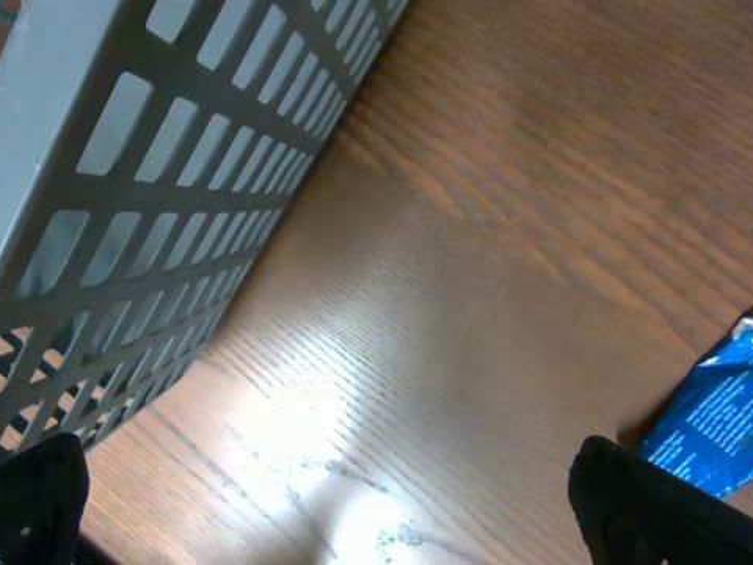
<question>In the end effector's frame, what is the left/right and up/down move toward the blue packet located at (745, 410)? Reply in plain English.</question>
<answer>Move the gripper 9.0 inches to the right and 4.3 inches down.</answer>
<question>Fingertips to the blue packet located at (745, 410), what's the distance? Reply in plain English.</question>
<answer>Looks like 11.5 inches.</answer>
